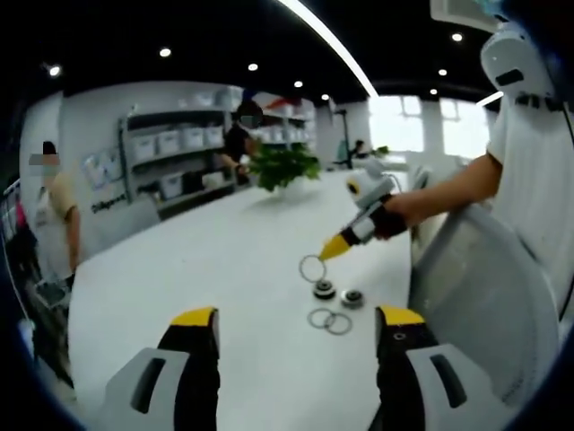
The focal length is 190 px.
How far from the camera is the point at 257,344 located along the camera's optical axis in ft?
0.83

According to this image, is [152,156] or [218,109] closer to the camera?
[152,156]

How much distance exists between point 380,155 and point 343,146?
7.109 feet

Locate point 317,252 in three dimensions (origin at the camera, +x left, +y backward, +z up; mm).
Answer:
(-67, -501, -85)

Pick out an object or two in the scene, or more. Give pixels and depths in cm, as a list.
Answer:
- wheels (324,291): 33.5 cm

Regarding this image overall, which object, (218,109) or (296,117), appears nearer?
(218,109)

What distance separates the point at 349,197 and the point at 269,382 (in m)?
0.93

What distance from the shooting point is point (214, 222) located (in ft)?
2.75

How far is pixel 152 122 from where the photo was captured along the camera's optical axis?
171.0 cm

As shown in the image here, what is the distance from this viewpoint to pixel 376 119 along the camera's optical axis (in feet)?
13.88

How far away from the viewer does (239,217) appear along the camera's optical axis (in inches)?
33.40

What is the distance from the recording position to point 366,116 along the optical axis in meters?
4.35

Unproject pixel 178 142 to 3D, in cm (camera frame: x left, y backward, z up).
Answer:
(137.0, -185.5, 94.2)

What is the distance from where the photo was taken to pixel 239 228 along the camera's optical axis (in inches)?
28.66

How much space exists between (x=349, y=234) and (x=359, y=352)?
183mm

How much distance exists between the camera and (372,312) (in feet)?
0.93

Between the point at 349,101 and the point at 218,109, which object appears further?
the point at 349,101

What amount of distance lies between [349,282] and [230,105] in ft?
9.34
